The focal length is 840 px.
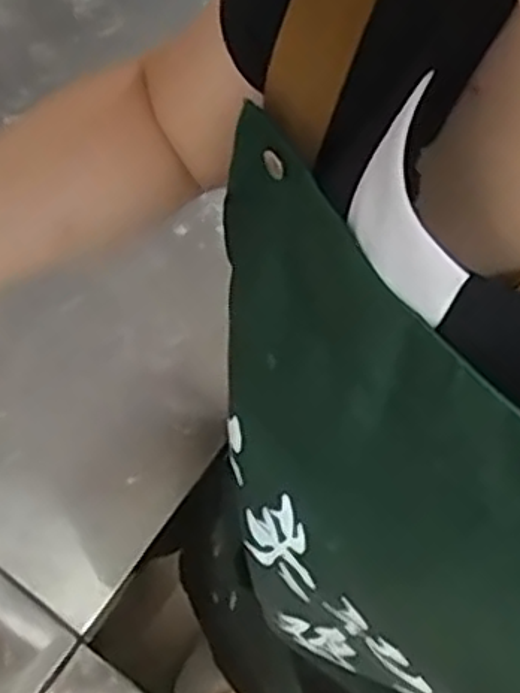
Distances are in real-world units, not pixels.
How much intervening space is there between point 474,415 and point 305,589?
13.5 centimetres

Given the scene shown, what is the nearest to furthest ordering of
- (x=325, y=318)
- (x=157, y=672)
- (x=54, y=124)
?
1. (x=325, y=318)
2. (x=54, y=124)
3. (x=157, y=672)

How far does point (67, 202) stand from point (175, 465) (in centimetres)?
29.4

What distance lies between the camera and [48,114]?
411 mm

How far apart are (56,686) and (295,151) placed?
43.0 centimetres

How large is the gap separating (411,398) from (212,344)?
16.89 inches

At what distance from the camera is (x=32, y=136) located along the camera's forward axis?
0.403 m

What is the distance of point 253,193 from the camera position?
0.331m

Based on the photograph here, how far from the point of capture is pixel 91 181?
0.420 m

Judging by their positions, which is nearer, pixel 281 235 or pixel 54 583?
pixel 281 235

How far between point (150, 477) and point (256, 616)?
16.0 cm

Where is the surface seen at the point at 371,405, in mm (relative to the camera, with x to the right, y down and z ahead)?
(37, 20, 291)

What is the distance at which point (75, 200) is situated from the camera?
417mm

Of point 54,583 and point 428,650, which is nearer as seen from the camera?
point 428,650

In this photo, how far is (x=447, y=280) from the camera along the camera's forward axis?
0.762 ft

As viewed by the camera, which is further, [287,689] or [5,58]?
[5,58]

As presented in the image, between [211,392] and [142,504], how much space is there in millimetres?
103

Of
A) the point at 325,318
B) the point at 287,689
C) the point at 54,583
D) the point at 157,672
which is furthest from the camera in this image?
the point at 157,672

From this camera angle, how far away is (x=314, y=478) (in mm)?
328

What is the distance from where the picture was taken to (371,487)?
305 mm

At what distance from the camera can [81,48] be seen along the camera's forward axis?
0.833 metres

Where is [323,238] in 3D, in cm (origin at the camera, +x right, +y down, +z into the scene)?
(2.2, -3.7, 28.8)

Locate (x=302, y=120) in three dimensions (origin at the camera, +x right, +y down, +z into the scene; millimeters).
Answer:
(15, -82, 303)
